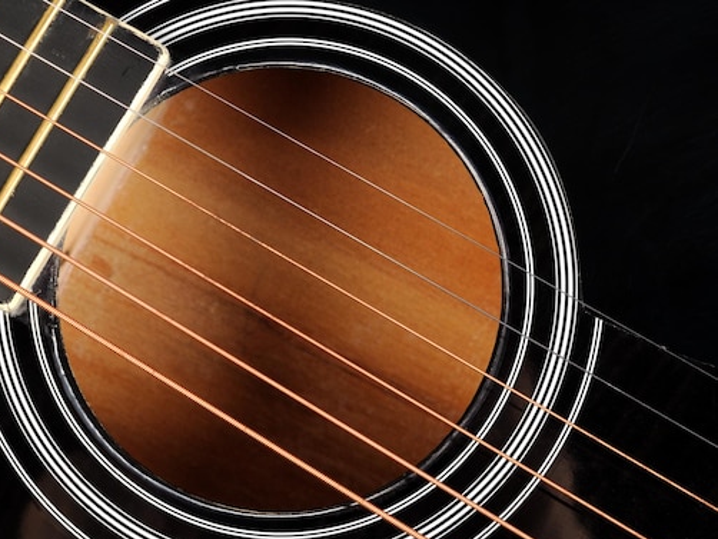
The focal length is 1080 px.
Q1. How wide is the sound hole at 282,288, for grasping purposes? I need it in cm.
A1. About 9.3 cm.

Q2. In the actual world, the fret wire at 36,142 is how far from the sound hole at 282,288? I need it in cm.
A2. 5.8 cm or so.

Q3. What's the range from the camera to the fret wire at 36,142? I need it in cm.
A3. I'd say 21.4 cm.

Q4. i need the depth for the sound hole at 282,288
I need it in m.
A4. Close to 0.224 m.

